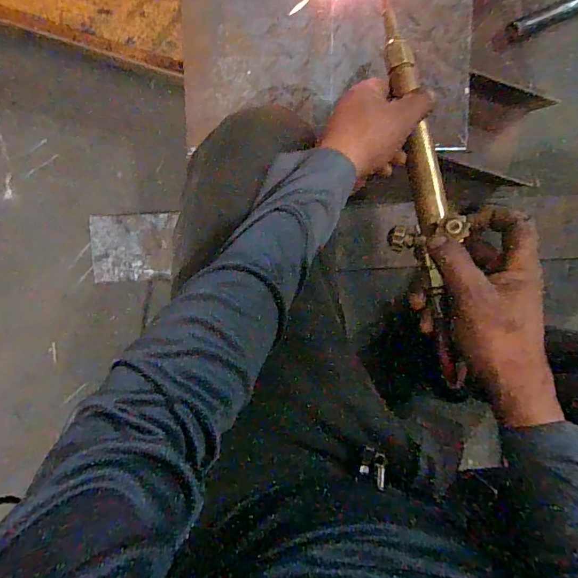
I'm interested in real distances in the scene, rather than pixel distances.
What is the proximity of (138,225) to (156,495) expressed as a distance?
41.1cm

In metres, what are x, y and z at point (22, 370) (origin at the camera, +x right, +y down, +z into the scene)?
(-0.407, 0.117, 0.641)

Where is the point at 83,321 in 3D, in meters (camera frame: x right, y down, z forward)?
(-0.313, 0.042, 0.631)

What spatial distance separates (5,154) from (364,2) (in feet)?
1.748

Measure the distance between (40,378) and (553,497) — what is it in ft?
2.117

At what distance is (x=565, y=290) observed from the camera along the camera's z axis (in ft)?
2.219

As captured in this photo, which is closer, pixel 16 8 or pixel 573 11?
pixel 16 8

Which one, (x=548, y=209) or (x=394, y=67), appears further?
(x=548, y=209)

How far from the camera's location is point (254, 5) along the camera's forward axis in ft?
1.463

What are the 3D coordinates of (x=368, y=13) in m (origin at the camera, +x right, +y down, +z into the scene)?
(0.100, -0.347, 0.471)

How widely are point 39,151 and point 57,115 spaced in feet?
0.193

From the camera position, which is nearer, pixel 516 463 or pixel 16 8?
pixel 516 463

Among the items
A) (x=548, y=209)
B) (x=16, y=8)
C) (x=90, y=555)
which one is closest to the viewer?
(x=90, y=555)

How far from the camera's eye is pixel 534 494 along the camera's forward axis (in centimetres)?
32.5

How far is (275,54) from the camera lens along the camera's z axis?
46.7cm

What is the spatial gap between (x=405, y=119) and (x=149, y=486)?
0.328 m

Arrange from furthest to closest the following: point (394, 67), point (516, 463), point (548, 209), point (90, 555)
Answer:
point (548, 209) → point (394, 67) → point (516, 463) → point (90, 555)

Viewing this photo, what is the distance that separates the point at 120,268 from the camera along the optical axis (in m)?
0.609

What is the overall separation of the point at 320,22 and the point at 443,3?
0.161 metres

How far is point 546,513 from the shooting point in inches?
12.55

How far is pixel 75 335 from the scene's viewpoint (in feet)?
2.079

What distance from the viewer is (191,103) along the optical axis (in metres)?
0.470

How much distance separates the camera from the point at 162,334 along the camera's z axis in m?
0.291
